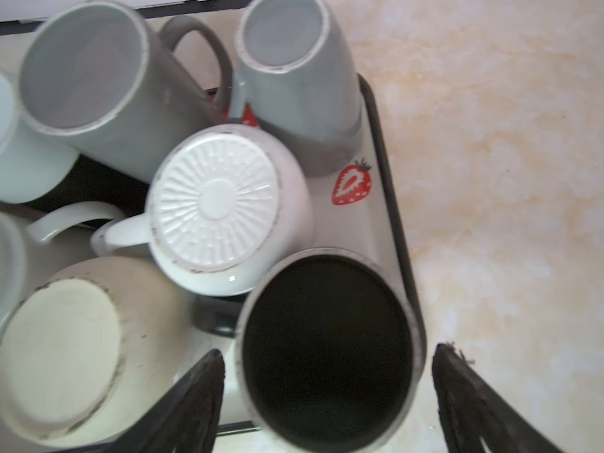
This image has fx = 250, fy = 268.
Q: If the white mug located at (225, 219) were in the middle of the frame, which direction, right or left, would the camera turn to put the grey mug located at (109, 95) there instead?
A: left
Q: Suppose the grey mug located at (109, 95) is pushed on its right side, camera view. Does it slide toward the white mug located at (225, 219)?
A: no
